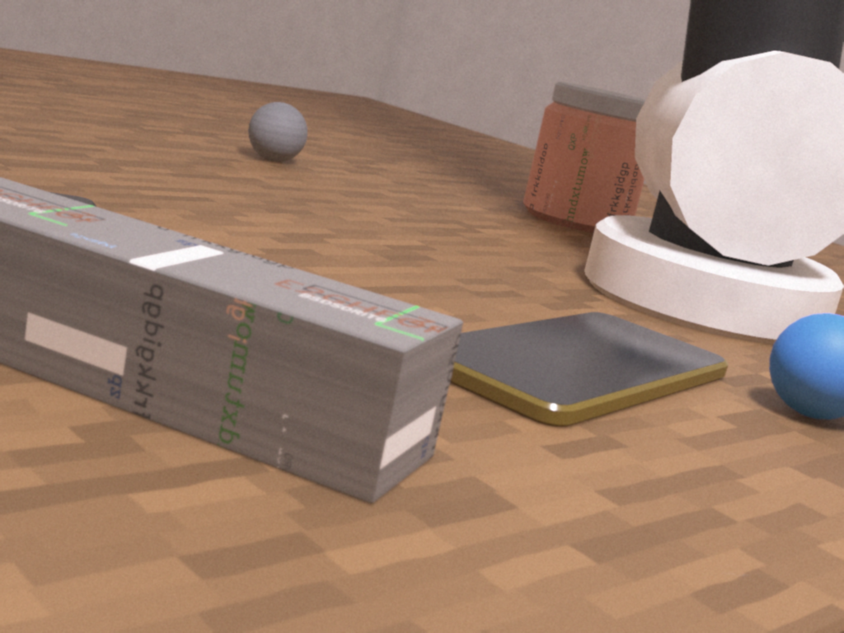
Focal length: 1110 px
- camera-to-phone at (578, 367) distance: 17 inches
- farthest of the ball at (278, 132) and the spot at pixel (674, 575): the ball at (278, 132)
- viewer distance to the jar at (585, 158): 31 inches
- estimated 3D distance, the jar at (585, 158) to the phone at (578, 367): 15 inches
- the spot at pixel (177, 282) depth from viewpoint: 12 inches
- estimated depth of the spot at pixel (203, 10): 140 inches
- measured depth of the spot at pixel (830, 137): 21 inches
